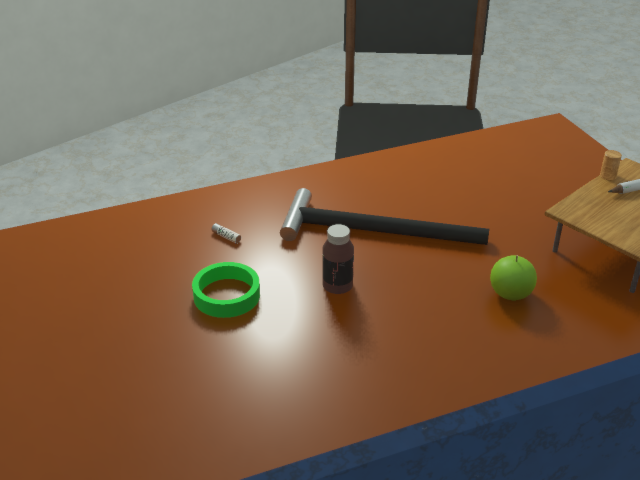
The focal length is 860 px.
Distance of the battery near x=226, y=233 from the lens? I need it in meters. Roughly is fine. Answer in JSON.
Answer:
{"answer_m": 1.3}
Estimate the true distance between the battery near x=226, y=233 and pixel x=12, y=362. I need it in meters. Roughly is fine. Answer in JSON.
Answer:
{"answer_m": 0.4}
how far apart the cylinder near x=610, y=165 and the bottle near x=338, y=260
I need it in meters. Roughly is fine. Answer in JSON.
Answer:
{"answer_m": 0.5}
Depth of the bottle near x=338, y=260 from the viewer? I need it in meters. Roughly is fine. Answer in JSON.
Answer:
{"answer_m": 1.2}
